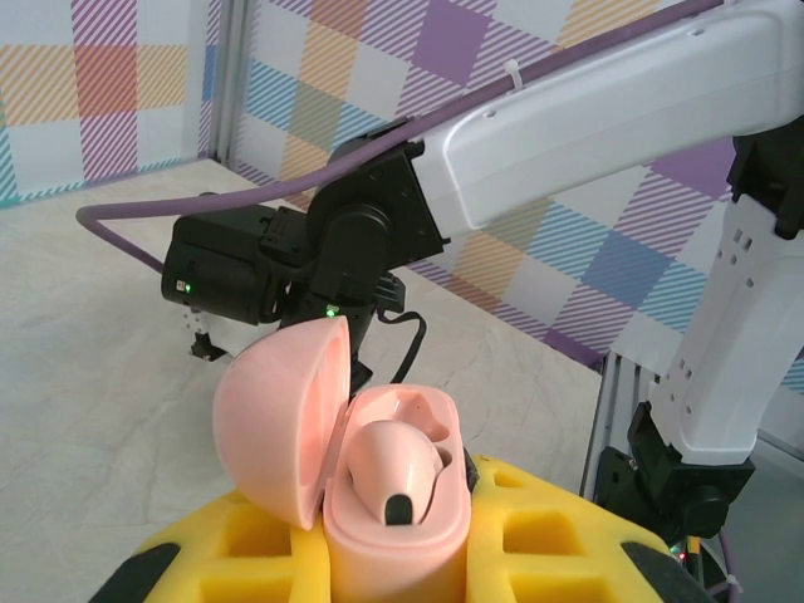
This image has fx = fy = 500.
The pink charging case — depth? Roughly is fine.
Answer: 6 cm
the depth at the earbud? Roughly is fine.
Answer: 6 cm
